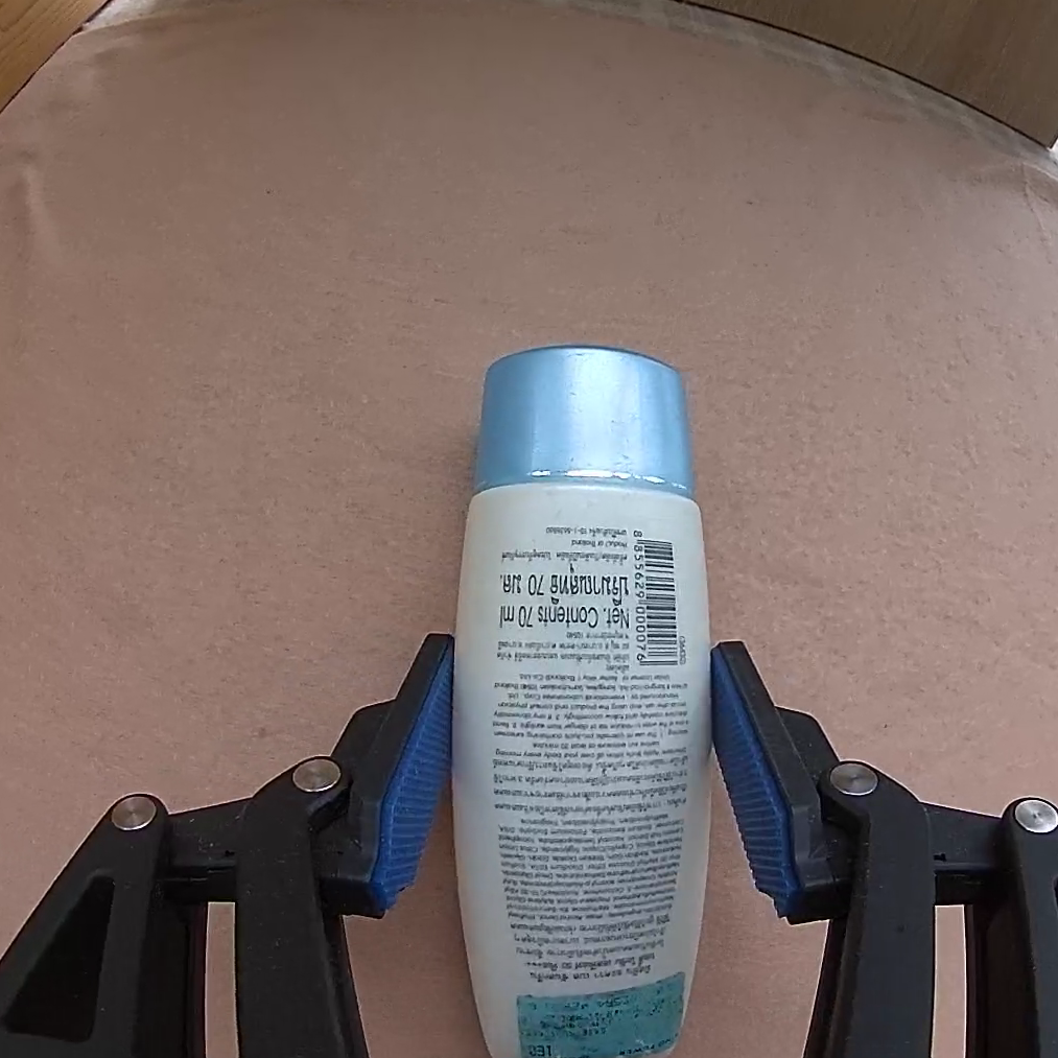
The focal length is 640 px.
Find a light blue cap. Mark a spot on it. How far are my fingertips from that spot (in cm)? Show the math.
Where the fingertips would meet: at (583, 649), depth ≈ 13.1 cm
Light blue cap: at (579, 414), depth ≈ 11.4 cm
Ahead = object depth − fingertip depth = 11.4 − 13.1 = -1.7 cm
Right of the fingertips ≈ -0.1 cm
Down from the fingertips ≈ -4.7 cm
Total distance = √(ahead² + right² + down²) = √((-1.7)² + (-0.1)² + (-4.7)²) = 5.0 cm
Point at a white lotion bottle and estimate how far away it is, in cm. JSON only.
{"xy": [584, 588], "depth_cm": 10.3}
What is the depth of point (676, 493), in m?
0.115
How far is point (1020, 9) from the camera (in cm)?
22.5
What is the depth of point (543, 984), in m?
0.081
